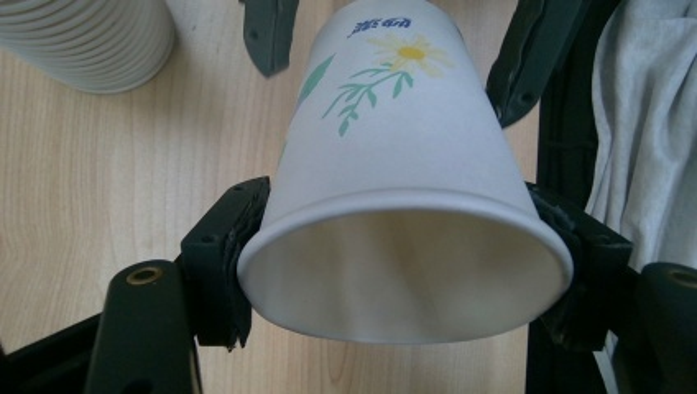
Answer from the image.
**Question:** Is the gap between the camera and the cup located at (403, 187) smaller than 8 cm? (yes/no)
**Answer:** Yes

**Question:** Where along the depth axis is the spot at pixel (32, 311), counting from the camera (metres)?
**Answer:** 0.183 m

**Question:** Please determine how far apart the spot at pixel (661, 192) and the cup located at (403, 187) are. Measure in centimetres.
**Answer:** 23.2 cm

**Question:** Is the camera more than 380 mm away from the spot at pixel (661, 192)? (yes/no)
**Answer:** No

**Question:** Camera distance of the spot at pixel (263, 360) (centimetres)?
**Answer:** 20.2 cm

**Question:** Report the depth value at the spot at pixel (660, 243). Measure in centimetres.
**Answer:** 21.3 cm

